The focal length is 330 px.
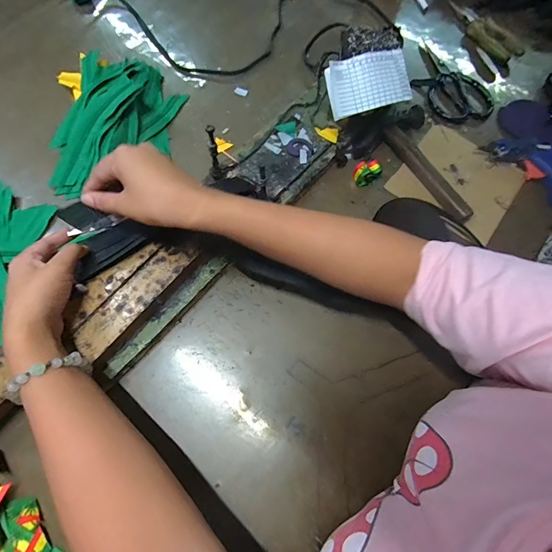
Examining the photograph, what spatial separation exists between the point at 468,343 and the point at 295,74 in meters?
0.501

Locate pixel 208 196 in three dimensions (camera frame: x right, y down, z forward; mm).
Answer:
(-59, -69, 294)

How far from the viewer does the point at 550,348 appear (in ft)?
0.674

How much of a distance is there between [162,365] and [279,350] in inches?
5.13

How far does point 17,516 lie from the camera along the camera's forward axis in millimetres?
312

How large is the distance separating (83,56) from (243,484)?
2.056ft

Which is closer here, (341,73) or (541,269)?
(541,269)

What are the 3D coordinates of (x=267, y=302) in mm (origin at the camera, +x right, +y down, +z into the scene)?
(-10, 32, 403)

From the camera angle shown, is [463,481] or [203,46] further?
[203,46]

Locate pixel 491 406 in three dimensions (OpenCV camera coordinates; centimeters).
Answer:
(15.4, 9.3, 23.4)

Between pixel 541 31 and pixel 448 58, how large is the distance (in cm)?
22.0

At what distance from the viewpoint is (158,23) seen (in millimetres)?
598

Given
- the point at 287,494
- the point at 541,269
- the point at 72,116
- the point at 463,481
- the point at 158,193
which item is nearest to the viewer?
the point at 463,481

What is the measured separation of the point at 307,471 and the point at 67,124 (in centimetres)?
50.9

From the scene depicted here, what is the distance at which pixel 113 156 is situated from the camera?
0.295 meters

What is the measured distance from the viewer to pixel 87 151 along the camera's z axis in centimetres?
44.6

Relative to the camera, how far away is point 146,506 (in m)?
0.220

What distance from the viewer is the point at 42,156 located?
0.478 metres

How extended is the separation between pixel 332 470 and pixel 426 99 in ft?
1.812

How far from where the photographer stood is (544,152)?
472mm

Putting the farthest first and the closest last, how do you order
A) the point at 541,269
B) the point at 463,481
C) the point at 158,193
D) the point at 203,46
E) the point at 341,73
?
1. the point at 203,46
2. the point at 341,73
3. the point at 158,193
4. the point at 541,269
5. the point at 463,481

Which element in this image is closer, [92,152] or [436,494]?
[436,494]

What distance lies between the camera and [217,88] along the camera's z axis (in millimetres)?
530
